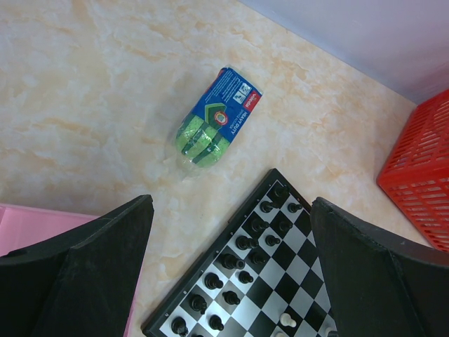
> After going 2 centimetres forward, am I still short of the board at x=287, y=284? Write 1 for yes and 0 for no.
1
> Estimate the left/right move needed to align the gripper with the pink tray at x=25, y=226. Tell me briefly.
About 22.1 centimetres left, I think.
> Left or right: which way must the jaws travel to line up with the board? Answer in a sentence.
I'd say right.
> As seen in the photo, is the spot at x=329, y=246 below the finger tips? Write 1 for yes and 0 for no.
1.
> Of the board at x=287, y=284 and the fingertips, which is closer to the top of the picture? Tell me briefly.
The fingertips are closer to the top edge than the board at x=287, y=284.
